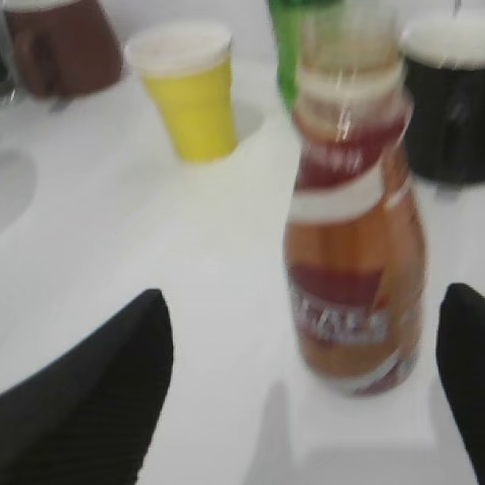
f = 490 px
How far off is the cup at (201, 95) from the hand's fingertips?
about 296 millimetres
